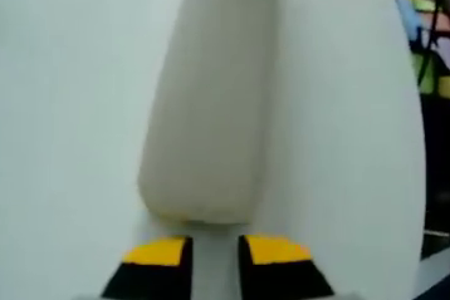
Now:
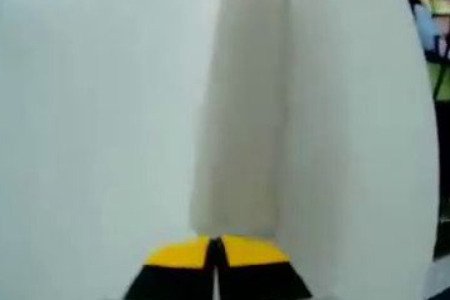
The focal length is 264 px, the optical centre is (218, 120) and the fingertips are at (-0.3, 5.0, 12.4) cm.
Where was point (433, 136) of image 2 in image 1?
[418, 127]
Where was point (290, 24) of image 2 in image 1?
[279, 11]
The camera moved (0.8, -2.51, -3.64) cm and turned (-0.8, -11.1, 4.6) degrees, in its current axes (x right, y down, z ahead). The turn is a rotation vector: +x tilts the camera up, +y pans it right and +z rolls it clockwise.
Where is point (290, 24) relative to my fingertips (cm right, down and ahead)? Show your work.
Same point in image 1: (279, 11)
Lens distortion: too large to triangulate
Depth by eye ≈ 21.2 cm
Right of the camera ≈ 6.3 cm
Down from the camera ≈ -8.4 cm
From the fingertips = (right, down, depth) - fingertips = (6.3, -8.4, 21.2) - (-0.3, 5.0, 12.4) = (6.6, -13.4, 8.8) cm
Between the fingers? no
